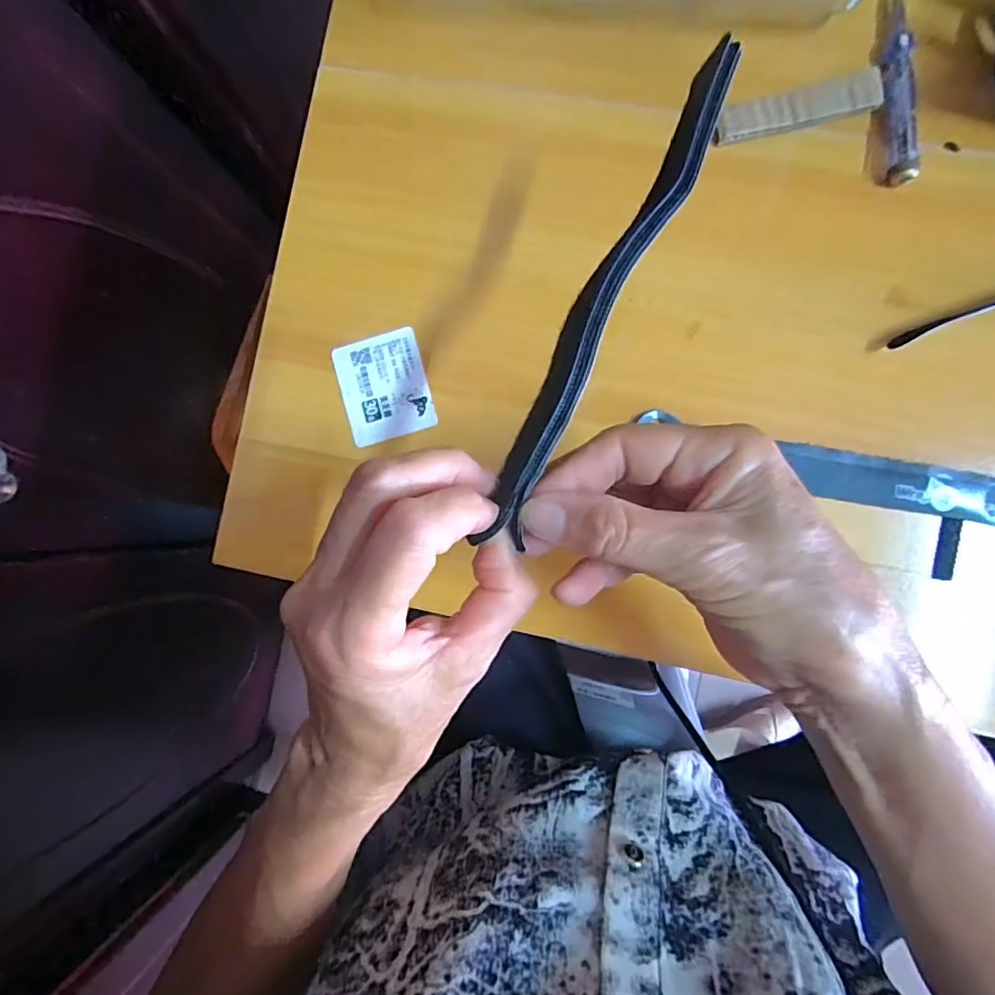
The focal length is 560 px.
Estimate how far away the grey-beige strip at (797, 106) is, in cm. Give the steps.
Edges: (715, 129), (883, 86)
Real size: about 9.4 cm
Apparent size = sqrt((883 - 715)^2 + (129 - 86)^2) = 173 px
Depth = focal length * real size / apparent size = 560 * 9.4 / 173 = 30.4 cm
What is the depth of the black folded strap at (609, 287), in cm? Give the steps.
Edges: (733, 35), (495, 535)
Real size: about 19.5 cm
Apparent size = sqrt((733 - 495)^2 + (535 - 35)^2) = 554 px
Depth = focal length * real size / apparent size = 560 * 19.5 / 554 = 19.7 cm
